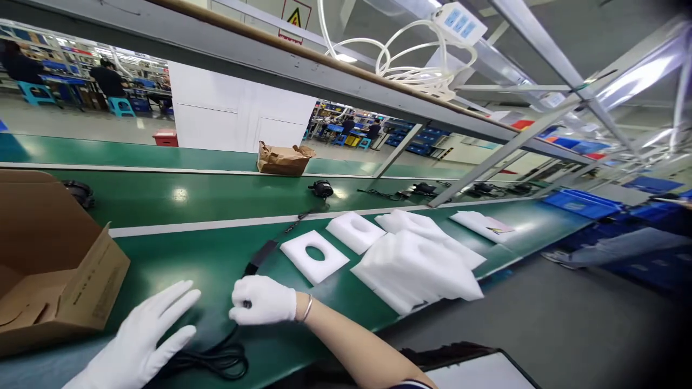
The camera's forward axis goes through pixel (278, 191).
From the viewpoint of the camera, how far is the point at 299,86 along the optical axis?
62.6cm

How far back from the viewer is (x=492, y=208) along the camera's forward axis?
1462 millimetres

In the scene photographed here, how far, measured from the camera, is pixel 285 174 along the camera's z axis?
99.2cm

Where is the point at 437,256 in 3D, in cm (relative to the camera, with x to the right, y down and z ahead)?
(37.9, 20.6, 40.1)

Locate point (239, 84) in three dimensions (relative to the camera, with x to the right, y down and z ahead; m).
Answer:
(-0.354, -1.247, 1.479)

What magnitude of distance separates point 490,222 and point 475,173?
1.484 ft

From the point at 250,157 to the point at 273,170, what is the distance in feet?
1.555

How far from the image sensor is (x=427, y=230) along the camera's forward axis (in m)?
0.618

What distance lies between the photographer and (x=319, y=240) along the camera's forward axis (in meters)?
0.530

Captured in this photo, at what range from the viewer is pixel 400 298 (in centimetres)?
41.0

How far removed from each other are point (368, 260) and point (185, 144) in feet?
6.665

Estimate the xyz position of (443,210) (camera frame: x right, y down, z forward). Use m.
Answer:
(1.018, 0.158, 1.038)

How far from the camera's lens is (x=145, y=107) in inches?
151.42

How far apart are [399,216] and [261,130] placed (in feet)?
5.562

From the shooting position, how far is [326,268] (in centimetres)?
44.6

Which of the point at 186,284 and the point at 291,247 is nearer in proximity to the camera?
the point at 186,284

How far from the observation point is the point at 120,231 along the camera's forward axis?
499 millimetres

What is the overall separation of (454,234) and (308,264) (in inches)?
36.82

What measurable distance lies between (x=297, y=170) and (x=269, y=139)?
1129mm
